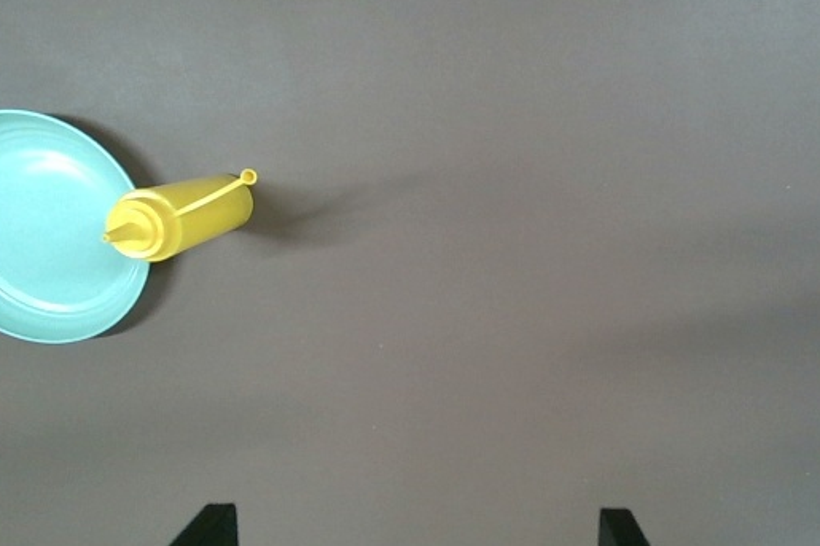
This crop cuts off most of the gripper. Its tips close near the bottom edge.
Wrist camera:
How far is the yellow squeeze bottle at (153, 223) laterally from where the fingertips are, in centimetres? Probably 18.2 cm to the left.
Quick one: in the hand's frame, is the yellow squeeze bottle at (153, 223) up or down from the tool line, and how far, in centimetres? For the arm to point straight at the yellow squeeze bottle at (153, 223), its up/down shift in the gripper's frame is 8.0 cm up.
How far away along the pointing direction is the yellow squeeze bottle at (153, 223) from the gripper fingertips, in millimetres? The yellow squeeze bottle at (153, 223) is 233 mm ahead.
